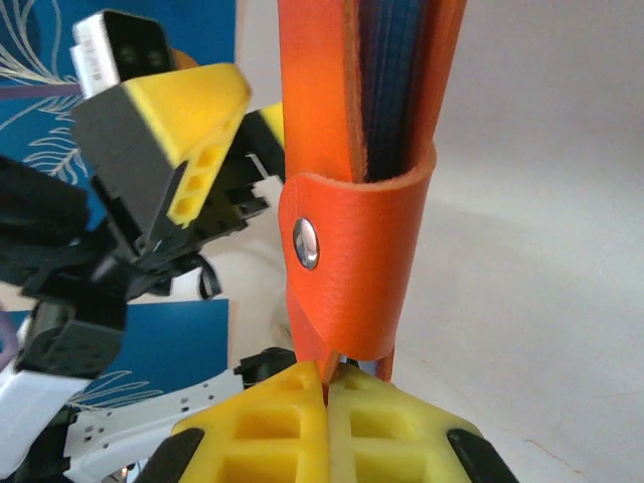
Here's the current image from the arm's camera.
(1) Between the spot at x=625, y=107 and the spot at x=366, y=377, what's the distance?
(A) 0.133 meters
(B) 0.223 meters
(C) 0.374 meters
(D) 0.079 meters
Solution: B
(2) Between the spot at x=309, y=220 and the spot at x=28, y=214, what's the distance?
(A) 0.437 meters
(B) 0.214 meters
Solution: B
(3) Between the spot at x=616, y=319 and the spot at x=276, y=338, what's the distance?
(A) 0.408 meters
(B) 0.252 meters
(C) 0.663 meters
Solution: C
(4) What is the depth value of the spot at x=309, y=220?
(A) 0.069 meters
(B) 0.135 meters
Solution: A
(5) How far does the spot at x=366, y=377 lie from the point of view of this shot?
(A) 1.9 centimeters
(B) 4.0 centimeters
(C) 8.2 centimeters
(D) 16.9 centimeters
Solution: C
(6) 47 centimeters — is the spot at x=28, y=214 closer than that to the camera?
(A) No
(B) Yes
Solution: B
